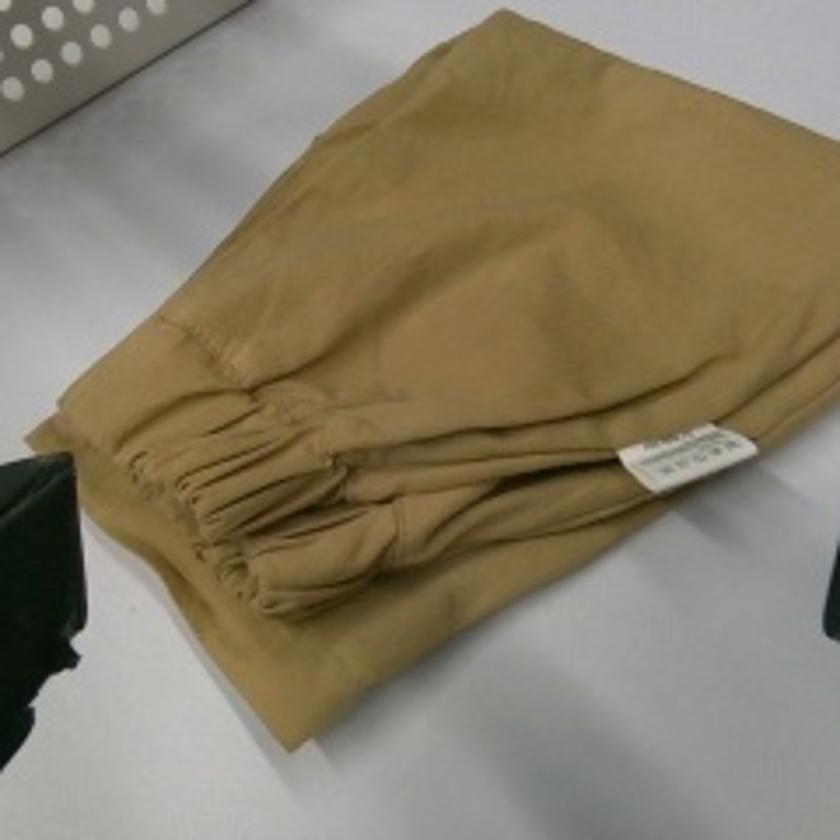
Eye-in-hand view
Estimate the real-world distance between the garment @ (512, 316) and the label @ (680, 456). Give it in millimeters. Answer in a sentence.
The distance separating the garment @ (512, 316) and the label @ (680, 456) is roughly 57 mm.
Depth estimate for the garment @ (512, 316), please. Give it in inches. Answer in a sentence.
The garment @ (512, 316) has a depth from the camera of 7.9 in.
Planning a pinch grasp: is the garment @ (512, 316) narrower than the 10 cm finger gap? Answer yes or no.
no
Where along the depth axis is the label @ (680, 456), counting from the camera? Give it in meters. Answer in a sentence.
The depth of the label @ (680, 456) is 0.172 m.
